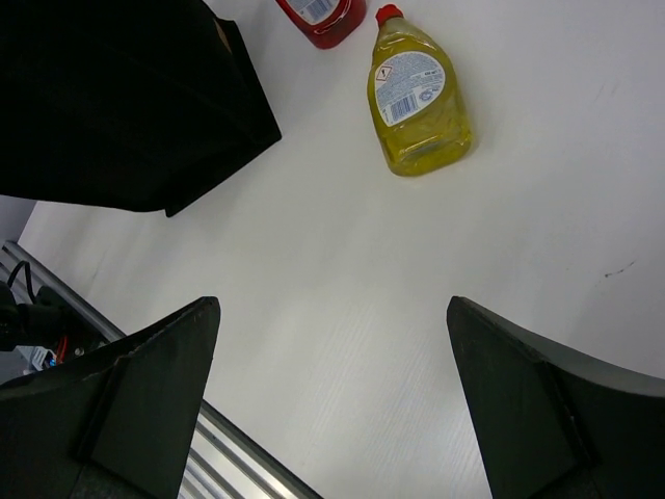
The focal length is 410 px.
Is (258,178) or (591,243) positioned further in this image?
(258,178)

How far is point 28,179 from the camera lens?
1.419 ft

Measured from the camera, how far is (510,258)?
36.6 centimetres

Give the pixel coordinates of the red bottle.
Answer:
(322, 14)

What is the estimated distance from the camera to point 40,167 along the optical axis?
0.430 metres

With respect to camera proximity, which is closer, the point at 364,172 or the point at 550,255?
the point at 550,255

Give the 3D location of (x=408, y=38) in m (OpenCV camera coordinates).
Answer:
(0.076, -0.226, 0.424)

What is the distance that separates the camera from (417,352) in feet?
1.257

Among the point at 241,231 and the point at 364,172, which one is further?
the point at 241,231

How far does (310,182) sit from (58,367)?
0.419 metres

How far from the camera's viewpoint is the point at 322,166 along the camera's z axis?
19.22 inches

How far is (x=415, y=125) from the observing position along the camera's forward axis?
0.391m

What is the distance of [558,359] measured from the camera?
87 mm

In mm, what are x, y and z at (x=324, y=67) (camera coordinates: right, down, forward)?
(-16, -243, 527)

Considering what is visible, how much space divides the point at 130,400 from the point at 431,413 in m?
0.326

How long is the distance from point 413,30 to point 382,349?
334 mm

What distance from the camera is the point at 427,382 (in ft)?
1.221

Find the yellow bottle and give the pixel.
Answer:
[419, 103]

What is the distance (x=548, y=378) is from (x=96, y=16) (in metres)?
0.437
